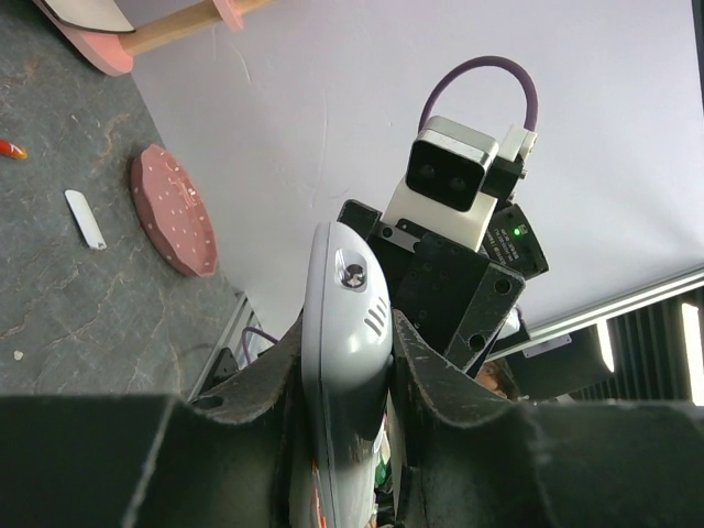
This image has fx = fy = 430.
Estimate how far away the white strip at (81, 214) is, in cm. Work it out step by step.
Actual span ≈ 6.2 cm
Edge pixels: (71, 190), (98, 249)
Span in the image = √((98 - 71)² + (249 - 190)²) = 65 px
Depth = focal length × actual span / span in the image = 430 × 6.2 / 65 = 41.0 cm
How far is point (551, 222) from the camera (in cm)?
83.2
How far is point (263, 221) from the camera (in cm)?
79.1
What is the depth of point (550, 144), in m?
0.784
